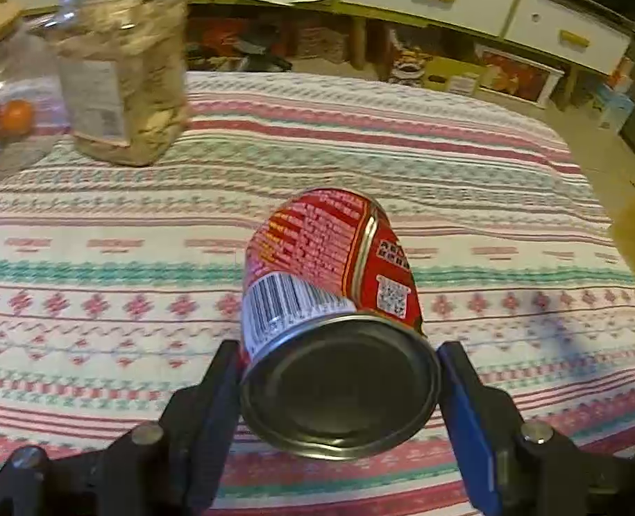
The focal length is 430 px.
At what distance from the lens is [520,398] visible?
9.48 inches

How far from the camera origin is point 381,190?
1.095 feet

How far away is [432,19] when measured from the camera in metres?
0.97

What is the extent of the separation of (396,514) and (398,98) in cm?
39.6

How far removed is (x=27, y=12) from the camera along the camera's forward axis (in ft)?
2.61

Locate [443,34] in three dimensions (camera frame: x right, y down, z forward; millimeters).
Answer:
(359, -645, 1072)

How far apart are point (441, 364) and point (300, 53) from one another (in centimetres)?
117.2

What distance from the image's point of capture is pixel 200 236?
0.28 metres

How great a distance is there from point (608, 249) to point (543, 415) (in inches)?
8.67

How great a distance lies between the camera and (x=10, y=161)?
0.970ft

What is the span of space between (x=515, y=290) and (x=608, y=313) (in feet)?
0.32

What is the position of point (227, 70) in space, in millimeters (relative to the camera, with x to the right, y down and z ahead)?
(-225, -456, 958)

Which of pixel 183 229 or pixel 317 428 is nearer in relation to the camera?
pixel 317 428

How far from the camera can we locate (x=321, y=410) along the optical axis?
0.339 feet

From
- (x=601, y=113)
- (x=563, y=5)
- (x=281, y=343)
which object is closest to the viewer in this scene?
(x=281, y=343)

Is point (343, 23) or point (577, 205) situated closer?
point (577, 205)

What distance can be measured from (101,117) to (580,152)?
128.2 centimetres

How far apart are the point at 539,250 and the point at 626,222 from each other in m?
0.14

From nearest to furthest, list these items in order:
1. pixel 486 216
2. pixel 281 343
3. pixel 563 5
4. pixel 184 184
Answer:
pixel 281 343 < pixel 184 184 < pixel 486 216 < pixel 563 5

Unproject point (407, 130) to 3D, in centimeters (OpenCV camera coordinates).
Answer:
(8.8, -12.5, 40.1)

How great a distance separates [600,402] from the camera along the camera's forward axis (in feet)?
0.79

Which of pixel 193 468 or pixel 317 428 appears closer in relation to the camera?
pixel 193 468

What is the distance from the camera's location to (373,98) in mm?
428
